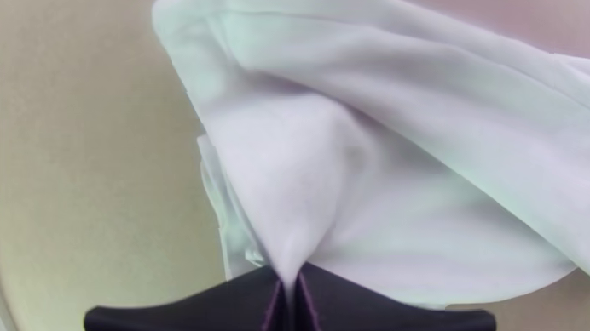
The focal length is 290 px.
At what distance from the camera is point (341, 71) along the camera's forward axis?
14.1 cm

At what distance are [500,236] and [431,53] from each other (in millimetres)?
121

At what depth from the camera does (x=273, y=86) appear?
14.4 cm

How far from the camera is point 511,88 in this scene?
14.8cm

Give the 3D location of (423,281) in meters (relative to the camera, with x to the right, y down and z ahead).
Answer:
(0.072, 0.063, 0.144)

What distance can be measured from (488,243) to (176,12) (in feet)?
0.731

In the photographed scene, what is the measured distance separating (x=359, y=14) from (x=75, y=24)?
0.544ft

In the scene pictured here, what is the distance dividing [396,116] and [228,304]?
0.122 metres

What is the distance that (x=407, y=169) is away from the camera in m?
0.150

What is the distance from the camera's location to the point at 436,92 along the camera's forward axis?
146 millimetres

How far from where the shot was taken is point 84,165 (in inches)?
5.31

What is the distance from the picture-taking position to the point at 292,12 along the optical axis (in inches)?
5.46

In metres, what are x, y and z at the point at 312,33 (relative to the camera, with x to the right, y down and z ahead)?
(0.009, -0.068, 0.139)

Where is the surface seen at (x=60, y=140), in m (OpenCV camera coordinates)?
(-0.137, -0.018, 0.133)

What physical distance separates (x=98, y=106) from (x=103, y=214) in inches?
2.38

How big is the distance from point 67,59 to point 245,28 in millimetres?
109

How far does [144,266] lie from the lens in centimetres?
14.1

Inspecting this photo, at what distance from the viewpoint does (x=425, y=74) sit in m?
0.143
